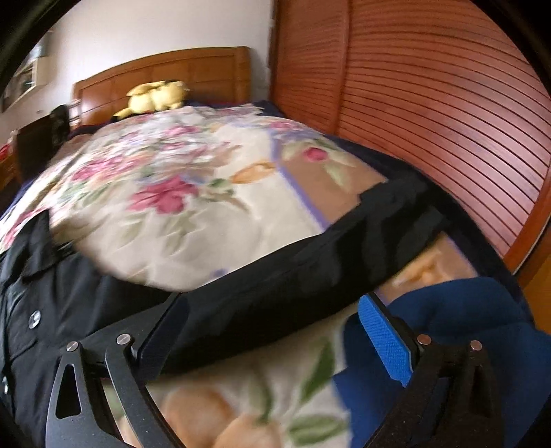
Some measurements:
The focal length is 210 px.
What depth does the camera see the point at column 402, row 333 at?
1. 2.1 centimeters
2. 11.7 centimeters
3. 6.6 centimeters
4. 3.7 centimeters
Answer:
3
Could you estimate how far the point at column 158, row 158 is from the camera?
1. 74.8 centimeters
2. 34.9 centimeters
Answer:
2
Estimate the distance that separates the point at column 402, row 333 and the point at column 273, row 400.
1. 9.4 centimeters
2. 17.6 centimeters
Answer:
1
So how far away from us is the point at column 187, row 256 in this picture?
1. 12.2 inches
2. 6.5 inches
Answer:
2
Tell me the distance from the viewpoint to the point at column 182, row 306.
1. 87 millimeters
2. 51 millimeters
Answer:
1
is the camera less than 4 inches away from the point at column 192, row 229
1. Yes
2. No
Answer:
2
